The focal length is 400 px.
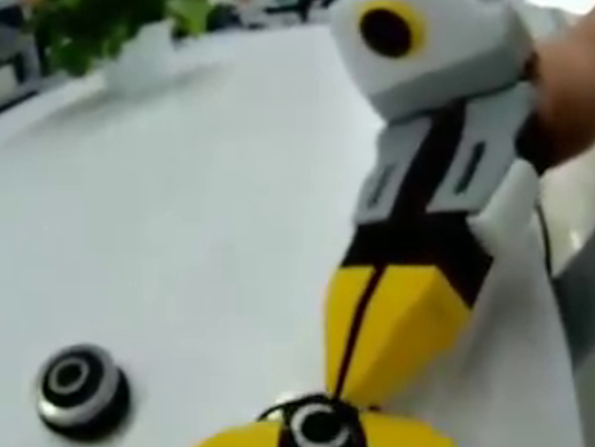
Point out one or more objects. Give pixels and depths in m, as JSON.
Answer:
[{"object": "wheel", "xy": [317, 434], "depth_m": 0.116}]

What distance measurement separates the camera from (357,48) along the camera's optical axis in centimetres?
15.6

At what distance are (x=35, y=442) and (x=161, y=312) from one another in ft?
0.309

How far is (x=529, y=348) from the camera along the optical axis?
156 mm

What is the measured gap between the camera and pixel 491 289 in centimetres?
19.1

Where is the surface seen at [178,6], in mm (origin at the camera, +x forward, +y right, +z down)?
(580, -197, -354)

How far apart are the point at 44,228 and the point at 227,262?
178 mm

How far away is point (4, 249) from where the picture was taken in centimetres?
26.7

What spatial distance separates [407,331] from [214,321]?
10.8 centimetres

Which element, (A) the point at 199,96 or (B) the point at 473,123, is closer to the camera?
(B) the point at 473,123

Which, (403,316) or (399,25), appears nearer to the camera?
(403,316)

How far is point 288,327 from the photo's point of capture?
18.4 centimetres

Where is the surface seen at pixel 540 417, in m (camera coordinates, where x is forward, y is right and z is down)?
(0.126, 0.095, 0.076)

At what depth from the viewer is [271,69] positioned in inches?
28.38

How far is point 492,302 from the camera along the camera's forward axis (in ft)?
0.599

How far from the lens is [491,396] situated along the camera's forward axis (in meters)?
0.139

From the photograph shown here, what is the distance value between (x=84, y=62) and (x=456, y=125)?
0.689 m

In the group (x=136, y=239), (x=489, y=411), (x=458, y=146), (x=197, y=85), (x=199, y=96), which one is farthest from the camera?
(x=197, y=85)
